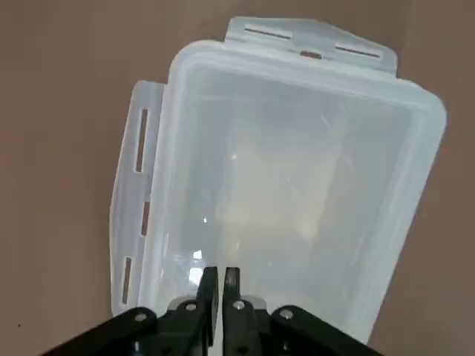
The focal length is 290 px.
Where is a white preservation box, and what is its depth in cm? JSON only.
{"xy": [286, 173], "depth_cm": 28.0}
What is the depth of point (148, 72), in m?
0.266
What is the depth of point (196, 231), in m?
0.300
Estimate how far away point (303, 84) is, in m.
0.163
